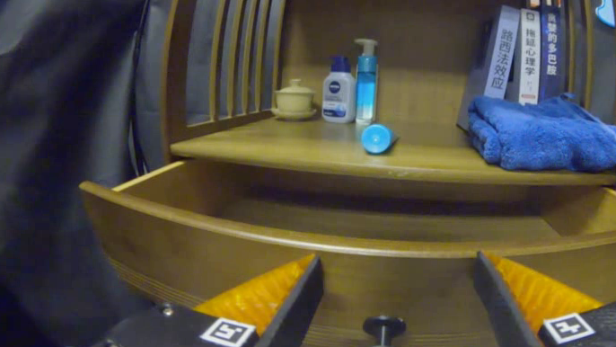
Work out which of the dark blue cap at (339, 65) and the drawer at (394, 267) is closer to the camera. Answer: The drawer.
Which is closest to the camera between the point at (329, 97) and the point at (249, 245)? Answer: The point at (249, 245).
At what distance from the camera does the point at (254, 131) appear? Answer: Roughly 17.9 inches.
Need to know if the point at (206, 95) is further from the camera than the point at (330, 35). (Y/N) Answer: Y.
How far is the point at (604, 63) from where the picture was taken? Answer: Roughly 15.2 inches.
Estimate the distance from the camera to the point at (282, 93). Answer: Roughly 21.3 inches.
